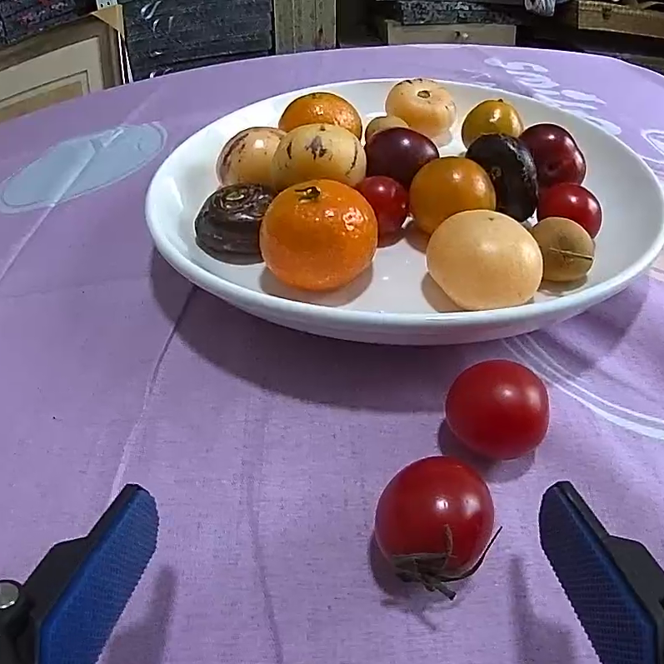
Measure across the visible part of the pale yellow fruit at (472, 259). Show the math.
Real size ≈ 4.3 cm
Opposite edges: (426, 262), (541, 256)
Apparent size = sqrt((541 - 426)^2 + (262 - 256)^2) = 115 px
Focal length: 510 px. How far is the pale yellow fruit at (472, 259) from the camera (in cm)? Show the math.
Depth = focal length * real size / apparent size = 510 * 4.3 / 115 = 19.1 cm
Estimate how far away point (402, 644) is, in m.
0.12
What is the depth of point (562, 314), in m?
0.16
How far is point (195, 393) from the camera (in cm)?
18.2
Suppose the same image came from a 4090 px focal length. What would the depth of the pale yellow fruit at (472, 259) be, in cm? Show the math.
Depth = focal length * real size / apparent size = 4090 * 4.3 / 115 = 152.9 cm
